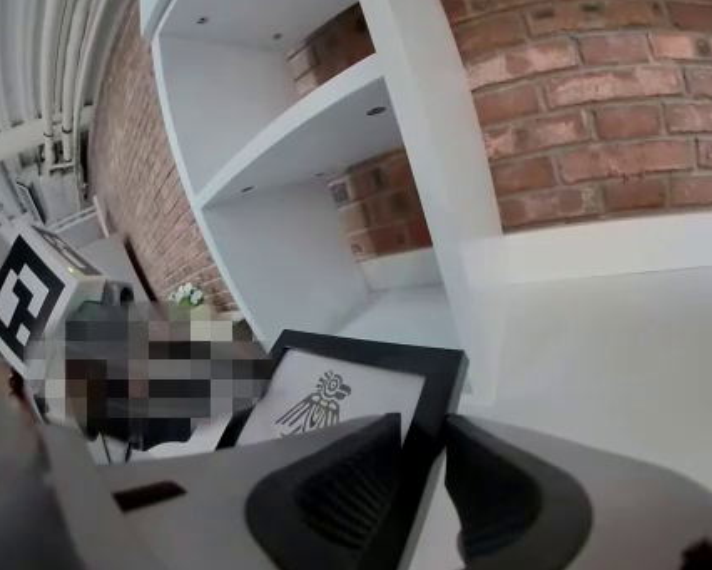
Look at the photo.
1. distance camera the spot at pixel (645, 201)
22.0 centimeters.
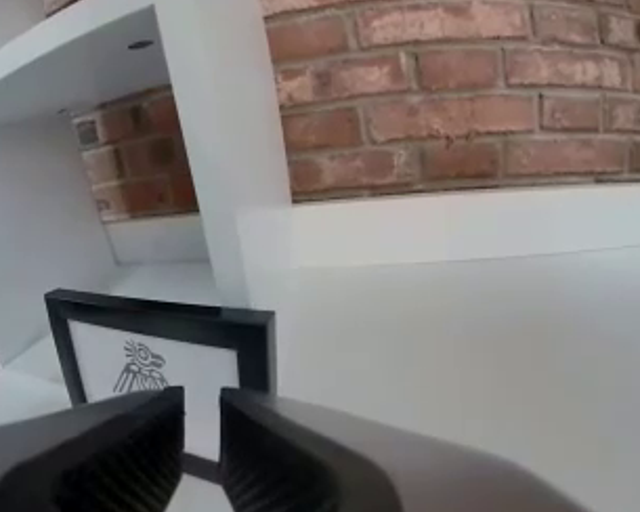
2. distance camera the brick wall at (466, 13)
35.0 centimeters.
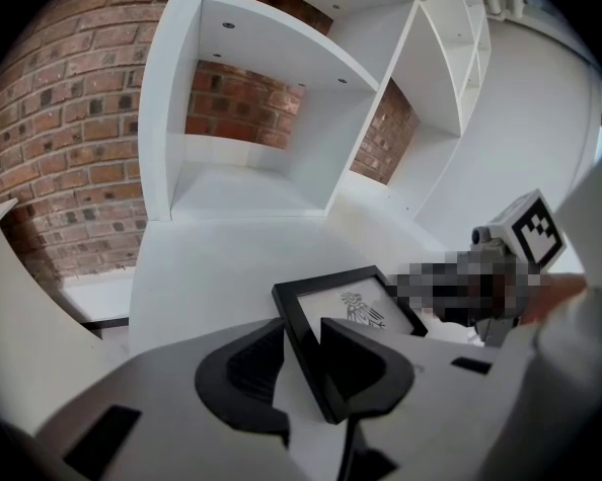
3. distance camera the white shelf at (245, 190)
25.7 centimeters.
